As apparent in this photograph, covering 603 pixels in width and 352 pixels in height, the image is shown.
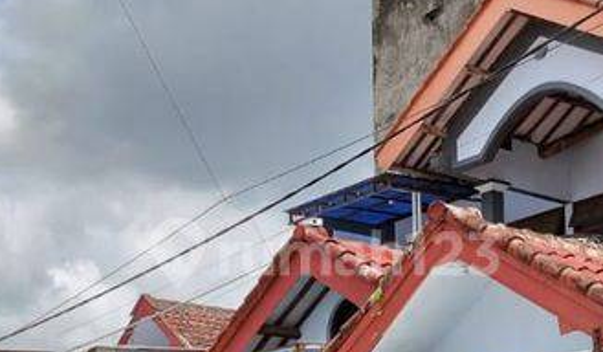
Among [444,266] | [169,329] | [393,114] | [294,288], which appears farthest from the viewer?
[393,114]

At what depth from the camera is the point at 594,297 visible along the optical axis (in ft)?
29.4

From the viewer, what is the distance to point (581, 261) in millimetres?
9841

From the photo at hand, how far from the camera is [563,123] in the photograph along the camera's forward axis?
14956 mm

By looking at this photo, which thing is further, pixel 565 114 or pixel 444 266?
pixel 565 114

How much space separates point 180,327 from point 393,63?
29.4 feet

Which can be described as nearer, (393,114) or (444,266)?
(444,266)

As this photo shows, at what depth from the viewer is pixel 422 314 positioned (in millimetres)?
11049

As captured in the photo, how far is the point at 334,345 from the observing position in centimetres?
1125

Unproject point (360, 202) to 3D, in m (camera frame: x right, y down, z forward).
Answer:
(0.71, 0.32, 15.62)

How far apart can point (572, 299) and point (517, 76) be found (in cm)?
548

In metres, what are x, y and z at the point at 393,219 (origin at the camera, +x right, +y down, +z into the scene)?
(1.16, 0.54, 16.31)

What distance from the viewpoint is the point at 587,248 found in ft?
35.0

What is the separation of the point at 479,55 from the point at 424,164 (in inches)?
65.3

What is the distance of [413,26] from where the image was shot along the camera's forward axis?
80.2 ft

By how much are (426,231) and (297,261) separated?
343cm

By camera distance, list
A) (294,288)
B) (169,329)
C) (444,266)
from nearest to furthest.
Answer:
(444,266) → (294,288) → (169,329)

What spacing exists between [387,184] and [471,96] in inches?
55.0

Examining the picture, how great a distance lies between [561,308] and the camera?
940cm

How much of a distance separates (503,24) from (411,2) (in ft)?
34.4

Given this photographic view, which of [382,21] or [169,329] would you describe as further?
[382,21]

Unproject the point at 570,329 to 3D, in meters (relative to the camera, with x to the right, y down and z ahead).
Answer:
(1.95, 1.11, 9.27)

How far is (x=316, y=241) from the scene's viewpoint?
13483mm
